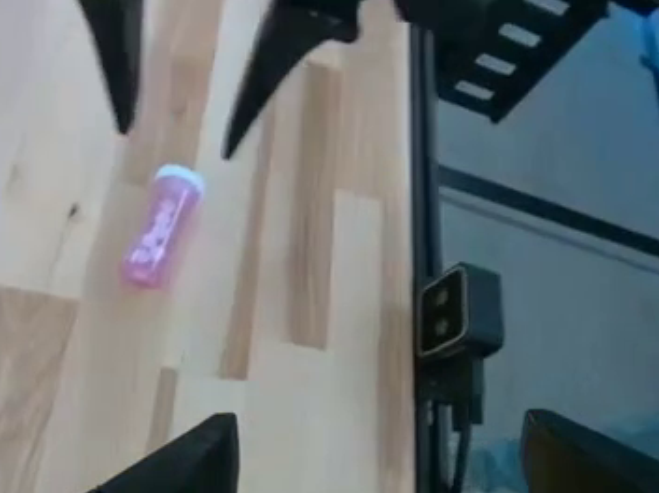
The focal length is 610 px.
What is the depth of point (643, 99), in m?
2.14
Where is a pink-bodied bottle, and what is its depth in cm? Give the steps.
Position in the image: (180, 185)
Edge pixels: (142, 284), (185, 168)
Apparent span = sqrt((185 - 142)^2 + (284 - 168)^2) = 124 px
Actual span ≈ 6.4 cm
Depth = focal length * actual span / apparent span = 610 * 6.4 / 124 = 31.5 cm
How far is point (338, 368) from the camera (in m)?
0.34
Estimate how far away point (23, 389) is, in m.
0.27
